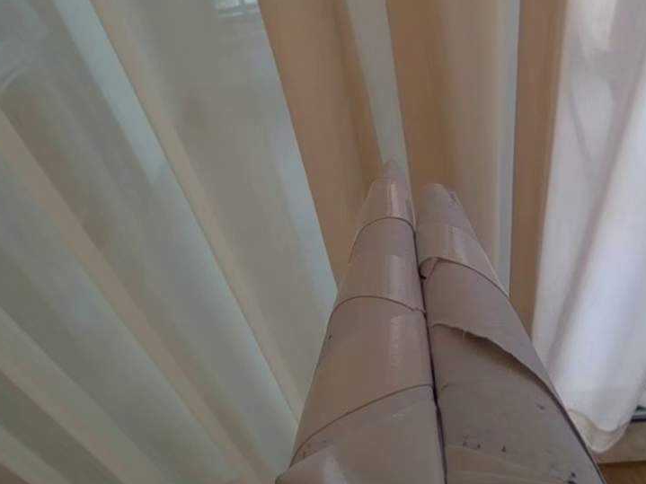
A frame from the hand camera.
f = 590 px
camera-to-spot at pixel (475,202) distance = 0.53 meters
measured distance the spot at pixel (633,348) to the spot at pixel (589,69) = 0.56 meters
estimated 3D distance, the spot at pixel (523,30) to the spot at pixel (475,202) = 0.16 meters
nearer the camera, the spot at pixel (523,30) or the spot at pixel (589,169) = the spot at pixel (523,30)
